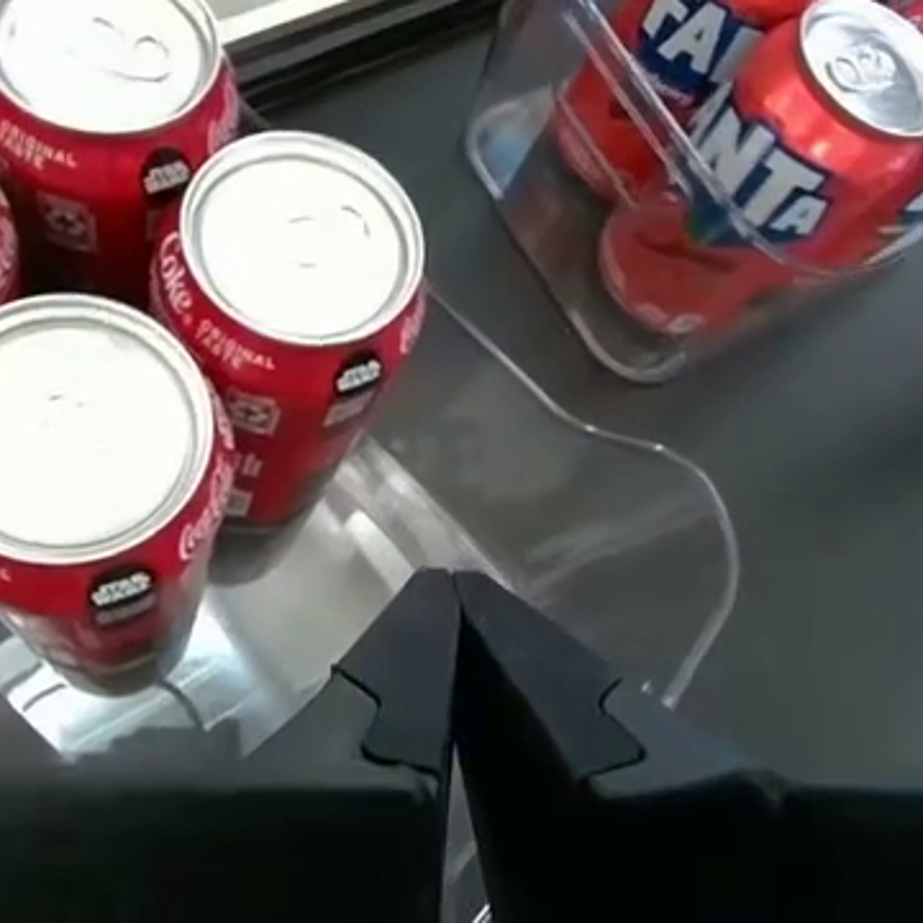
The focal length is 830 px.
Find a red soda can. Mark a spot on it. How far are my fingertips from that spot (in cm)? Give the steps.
Where the fingertips would meet: at (449, 614), depth ≈ 11.0 cm
Red soda can: at (811, 132), depth ≈ 25.8 cm
Forward = object depth − fingertip depth = 25.8 − 11.0 = 14.8 cm
Right of the fingertips ≈ 12.7 cm
Down from the fingertips ≈ -12.5 cm
Total distance = √(forward² + right² + down²) = √(14.8² + 12.7² + (-12.5)²) = 23.2 cm
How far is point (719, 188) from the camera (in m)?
0.278
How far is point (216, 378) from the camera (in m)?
0.171
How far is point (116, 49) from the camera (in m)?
0.174
